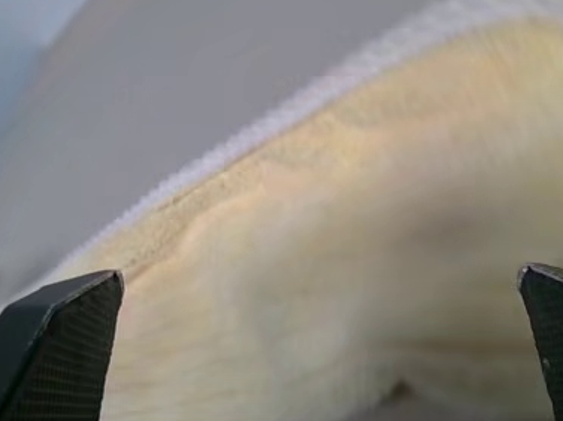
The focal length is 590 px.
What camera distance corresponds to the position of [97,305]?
91 millimetres

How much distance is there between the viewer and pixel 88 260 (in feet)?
1.11

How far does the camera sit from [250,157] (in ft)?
0.78

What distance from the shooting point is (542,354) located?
0.10 metres

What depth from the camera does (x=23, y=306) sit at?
0.07m

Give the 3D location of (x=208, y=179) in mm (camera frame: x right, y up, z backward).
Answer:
(-32, 13, -259)

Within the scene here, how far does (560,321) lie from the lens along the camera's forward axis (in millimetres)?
90

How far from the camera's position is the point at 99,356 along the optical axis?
0.297 ft

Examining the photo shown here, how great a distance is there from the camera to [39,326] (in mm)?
70

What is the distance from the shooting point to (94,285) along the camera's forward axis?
9.0 centimetres
